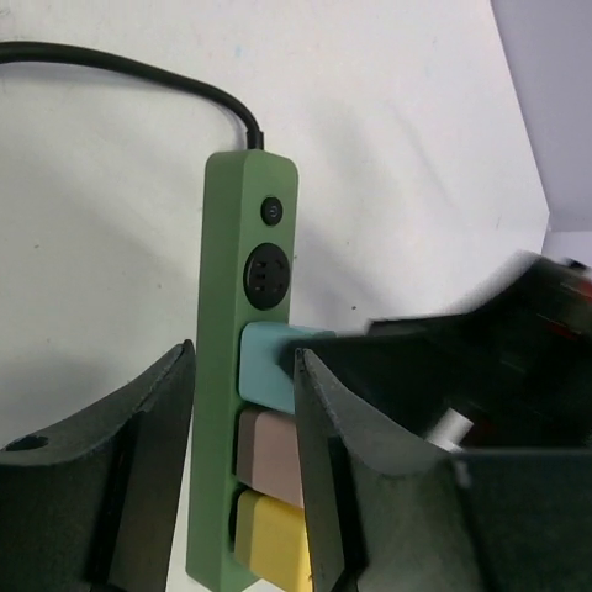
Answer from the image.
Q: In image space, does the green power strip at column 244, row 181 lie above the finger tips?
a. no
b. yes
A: b
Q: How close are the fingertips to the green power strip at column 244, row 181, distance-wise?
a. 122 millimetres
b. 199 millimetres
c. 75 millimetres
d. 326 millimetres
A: a
